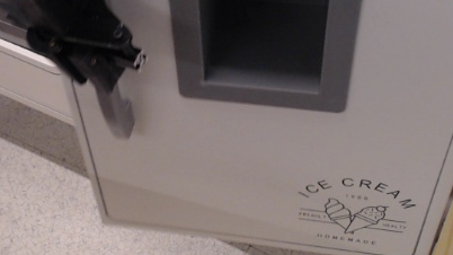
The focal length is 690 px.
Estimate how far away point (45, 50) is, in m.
0.42
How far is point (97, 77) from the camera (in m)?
0.41
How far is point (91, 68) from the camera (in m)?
0.40
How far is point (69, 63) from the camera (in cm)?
43.7
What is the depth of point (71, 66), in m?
0.44
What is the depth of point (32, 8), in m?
0.37
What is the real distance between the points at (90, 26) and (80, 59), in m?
0.02
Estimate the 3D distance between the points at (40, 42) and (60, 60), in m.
0.02
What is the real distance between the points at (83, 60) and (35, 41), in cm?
3.8
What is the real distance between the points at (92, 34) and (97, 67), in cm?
2.8
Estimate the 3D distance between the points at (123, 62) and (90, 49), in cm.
2.0
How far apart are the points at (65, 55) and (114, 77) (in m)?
0.03
